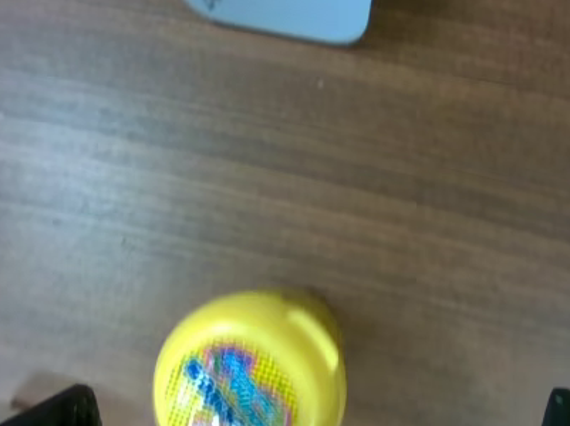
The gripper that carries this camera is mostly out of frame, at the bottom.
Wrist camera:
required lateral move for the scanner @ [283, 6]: Left.
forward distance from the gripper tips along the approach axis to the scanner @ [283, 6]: 15 cm.
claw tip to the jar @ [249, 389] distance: 4 cm.
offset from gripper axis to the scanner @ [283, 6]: Left: 2 cm, up: 8 cm.
